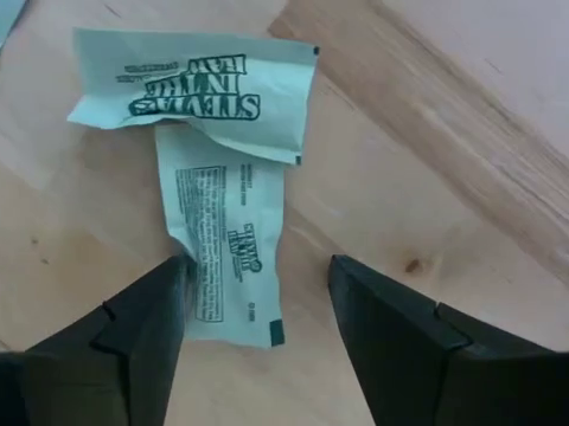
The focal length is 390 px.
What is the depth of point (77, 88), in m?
0.101
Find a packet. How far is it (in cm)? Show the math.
Pixel: (222, 184)
Edges: (219, 338), (220, 145)
Size in the image = √((220 − 219)² + (338 − 145)²) = 193 px
True size ≈ 5.2 cm
Depth = focal length × true size / size in the image = 390 × 5.2 / 193 = 10.5 cm
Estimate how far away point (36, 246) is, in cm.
10.9
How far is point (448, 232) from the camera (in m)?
0.104
